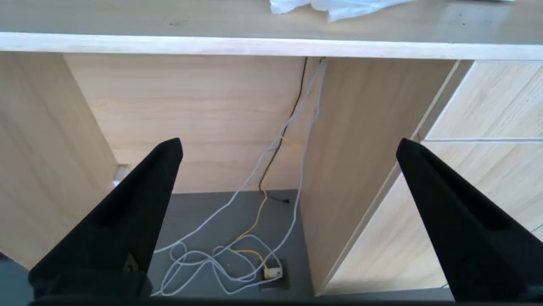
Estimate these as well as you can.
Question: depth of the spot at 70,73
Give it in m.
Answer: It's about 0.861 m away.

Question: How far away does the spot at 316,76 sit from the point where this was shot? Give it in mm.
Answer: Estimated at 897 mm.

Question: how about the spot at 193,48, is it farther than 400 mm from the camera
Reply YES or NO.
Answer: NO

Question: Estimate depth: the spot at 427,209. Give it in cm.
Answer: About 11.0 cm.

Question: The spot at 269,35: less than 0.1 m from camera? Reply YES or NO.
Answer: NO

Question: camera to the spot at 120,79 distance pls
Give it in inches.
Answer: I'd say 35.1 in.

